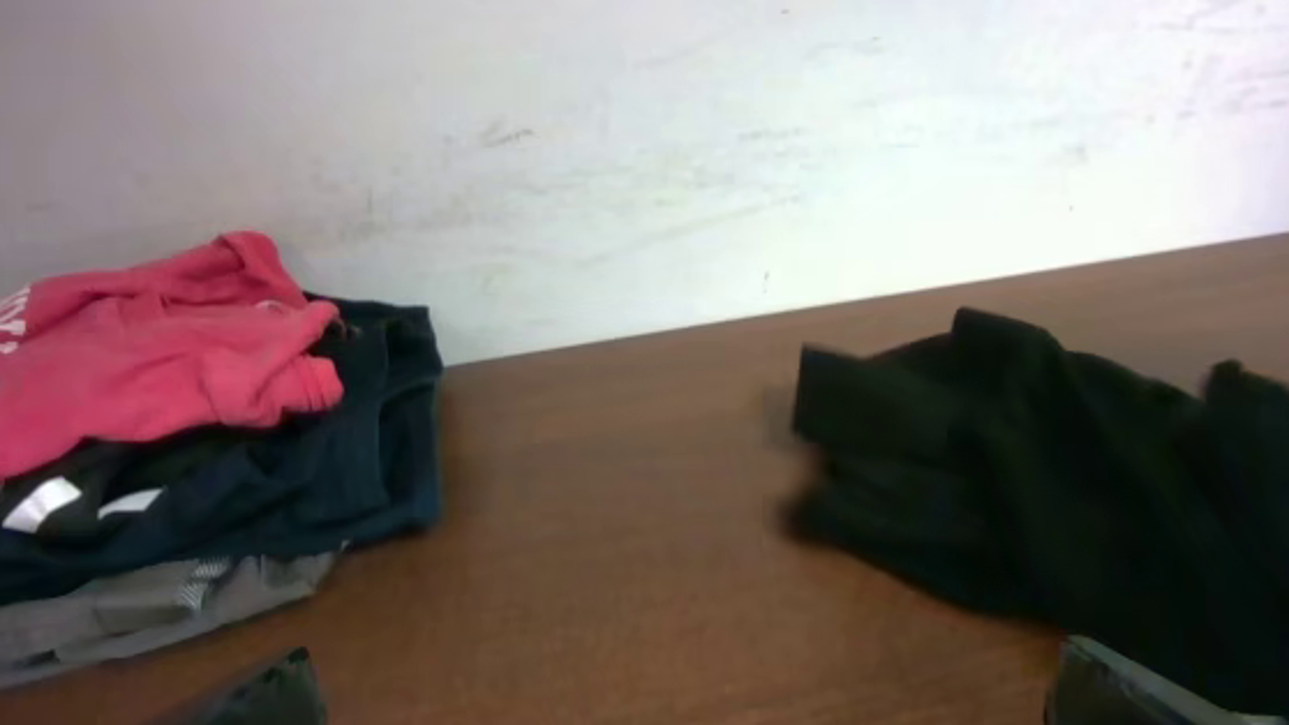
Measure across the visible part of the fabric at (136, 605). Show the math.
True span: about 3.9 cm
Opposite edges: (128, 574), (148, 650)
Span in pixels = sqrt((148 - 128)^2 + (650 - 574)^2) = 79 px
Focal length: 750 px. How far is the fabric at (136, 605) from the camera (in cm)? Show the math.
Distance = focal length * true span / span in pixels = 750 * 3.9 / 79 = 37.0 cm
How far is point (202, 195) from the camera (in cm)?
53.8
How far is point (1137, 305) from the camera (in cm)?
57.3
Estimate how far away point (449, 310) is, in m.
0.602
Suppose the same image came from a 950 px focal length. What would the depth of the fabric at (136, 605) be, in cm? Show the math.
Distance = focal length * true span / span in pixels = 950 * 3.9 / 79 = 46.9 cm
